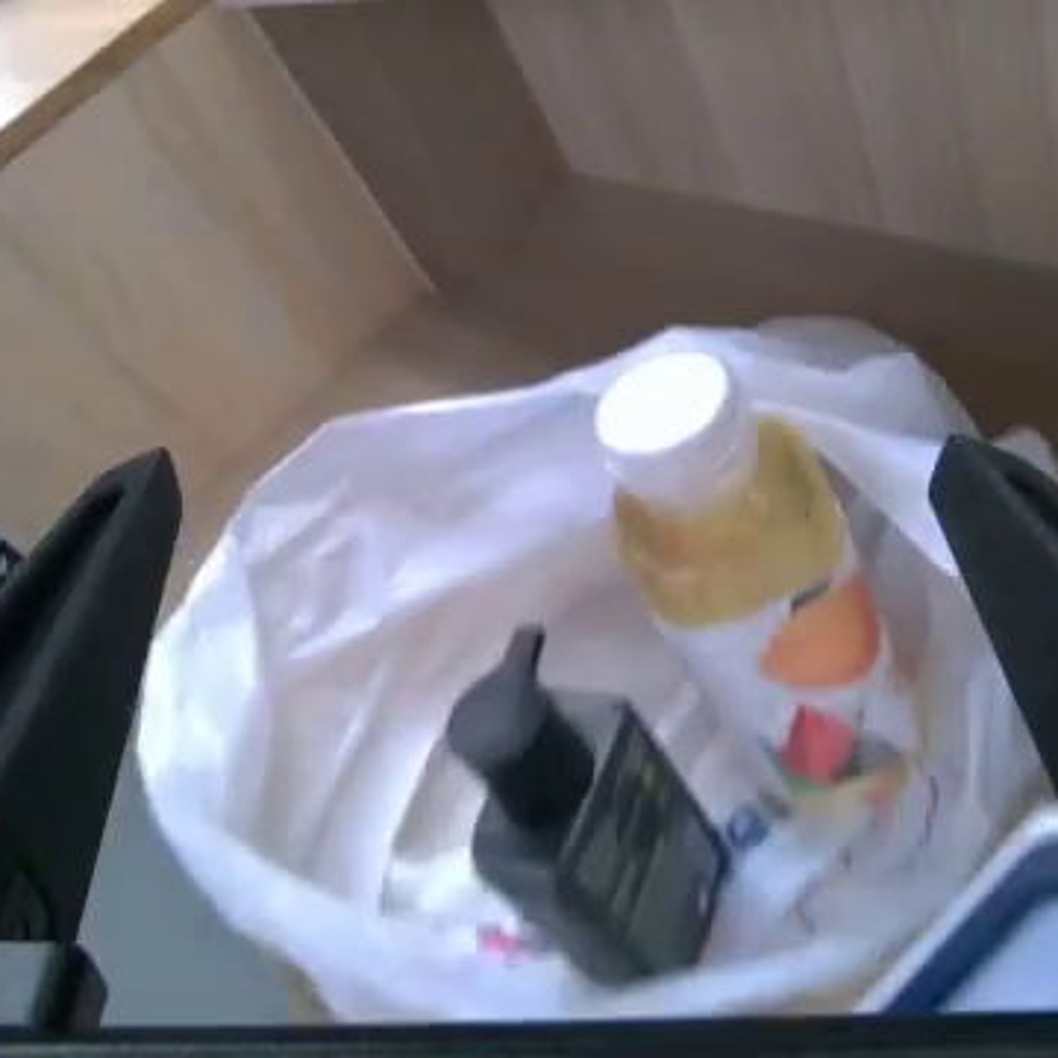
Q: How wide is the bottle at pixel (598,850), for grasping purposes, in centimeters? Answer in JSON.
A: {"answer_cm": 7}
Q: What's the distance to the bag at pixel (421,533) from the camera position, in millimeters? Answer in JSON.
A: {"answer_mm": 414}
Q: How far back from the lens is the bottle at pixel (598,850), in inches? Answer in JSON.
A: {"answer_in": 11}
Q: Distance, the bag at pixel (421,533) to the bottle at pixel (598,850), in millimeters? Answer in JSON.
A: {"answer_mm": 169}
